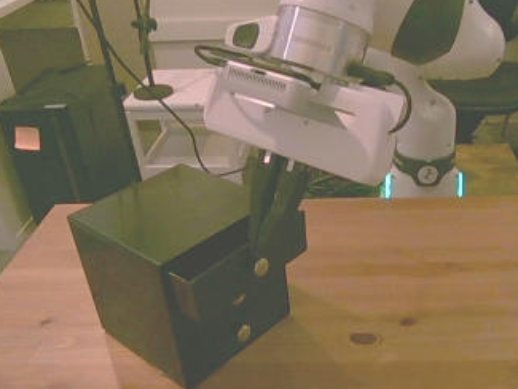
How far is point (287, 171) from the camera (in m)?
0.571
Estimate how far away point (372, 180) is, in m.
0.531
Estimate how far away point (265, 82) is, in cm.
57.3
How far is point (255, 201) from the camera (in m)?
0.589
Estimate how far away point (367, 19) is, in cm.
54.0
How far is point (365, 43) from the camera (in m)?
0.548
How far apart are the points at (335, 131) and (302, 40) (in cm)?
8.0
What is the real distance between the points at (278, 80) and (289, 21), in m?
0.051
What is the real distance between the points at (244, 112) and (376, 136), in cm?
14.3
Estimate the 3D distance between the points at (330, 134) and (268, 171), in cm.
7.7
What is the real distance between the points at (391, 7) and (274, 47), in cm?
13.3
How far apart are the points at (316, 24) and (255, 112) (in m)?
0.103
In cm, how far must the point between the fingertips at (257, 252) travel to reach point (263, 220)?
3.6
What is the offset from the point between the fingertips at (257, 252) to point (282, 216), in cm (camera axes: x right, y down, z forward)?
2.6, -3.5, -1.4
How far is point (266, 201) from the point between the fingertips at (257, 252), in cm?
5.3
